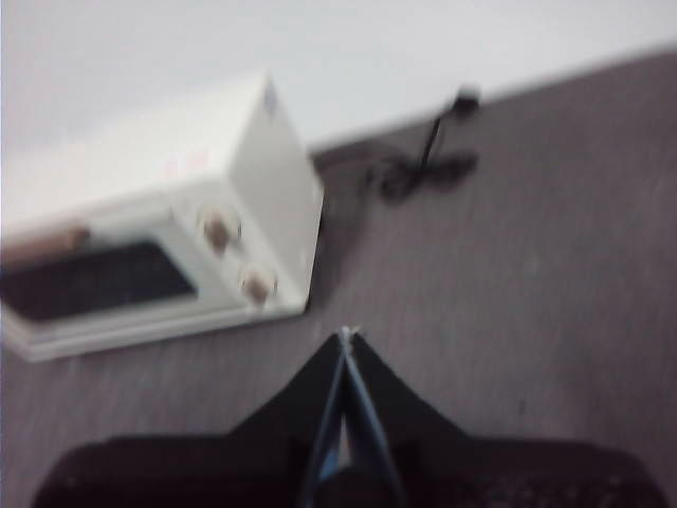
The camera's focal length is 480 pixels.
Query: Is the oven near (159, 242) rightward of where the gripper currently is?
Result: no
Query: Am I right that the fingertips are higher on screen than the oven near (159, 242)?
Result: no
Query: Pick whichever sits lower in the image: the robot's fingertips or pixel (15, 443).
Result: pixel (15, 443)
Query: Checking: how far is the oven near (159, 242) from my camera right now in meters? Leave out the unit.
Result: 0.43
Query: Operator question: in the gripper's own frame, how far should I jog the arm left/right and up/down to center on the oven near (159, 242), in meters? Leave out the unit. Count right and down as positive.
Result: -0.17, 0.07
